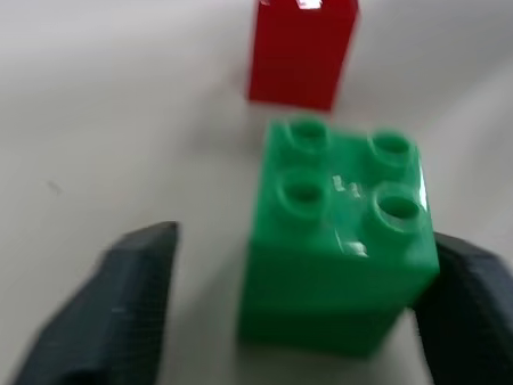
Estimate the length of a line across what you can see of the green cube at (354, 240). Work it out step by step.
Actual span ≈ 3.3 cm
Edge pixels: (252, 226), (437, 253)
Span in the image = sqrt((437 - 252)^2 + (253 - 226)^2) = 187 px
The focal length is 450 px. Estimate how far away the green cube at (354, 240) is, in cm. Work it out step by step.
Depth = focal length * actual span / span in the image = 450 * 3.3 / 187 = 7.9 cm
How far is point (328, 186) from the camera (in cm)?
8.1
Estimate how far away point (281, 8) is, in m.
0.137
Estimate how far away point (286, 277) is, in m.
0.084
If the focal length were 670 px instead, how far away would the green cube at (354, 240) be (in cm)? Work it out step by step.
Depth = focal length * actual span / span in the image = 670 * 3.3 / 187 = 11.8 cm
